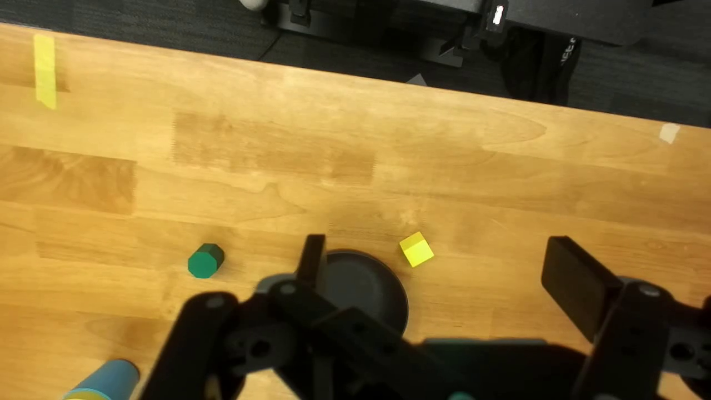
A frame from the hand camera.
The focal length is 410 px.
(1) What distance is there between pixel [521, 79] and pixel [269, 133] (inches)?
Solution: ~41.1 inches
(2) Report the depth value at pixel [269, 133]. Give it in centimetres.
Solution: ~54.7 centimetres
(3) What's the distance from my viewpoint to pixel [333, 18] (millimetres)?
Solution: ~1272 millimetres
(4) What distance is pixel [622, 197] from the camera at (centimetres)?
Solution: ~58.1 centimetres
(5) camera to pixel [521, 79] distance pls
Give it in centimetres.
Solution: ~130.8 centimetres
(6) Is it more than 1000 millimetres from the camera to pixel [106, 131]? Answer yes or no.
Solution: No
